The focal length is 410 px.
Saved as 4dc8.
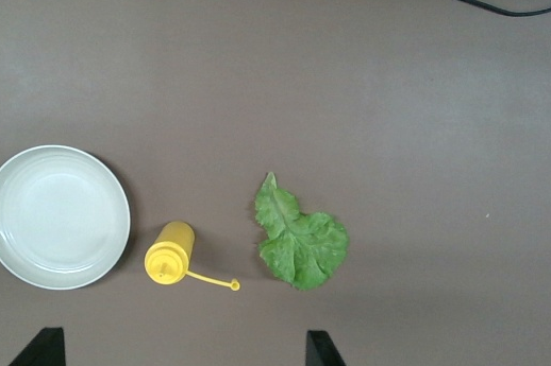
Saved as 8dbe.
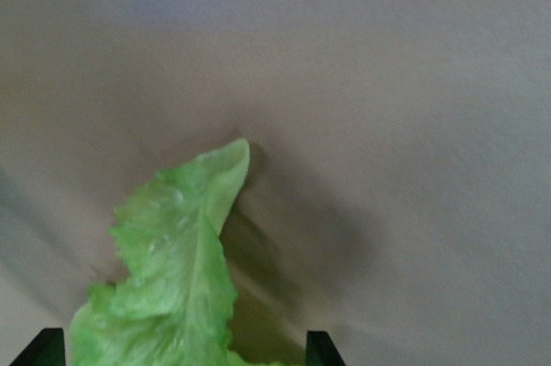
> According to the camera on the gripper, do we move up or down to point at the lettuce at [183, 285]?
up
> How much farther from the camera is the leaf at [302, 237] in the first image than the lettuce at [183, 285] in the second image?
40.2 cm
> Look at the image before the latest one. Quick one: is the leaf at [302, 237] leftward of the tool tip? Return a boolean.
false
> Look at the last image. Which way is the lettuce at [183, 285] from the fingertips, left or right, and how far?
left 0.2 cm
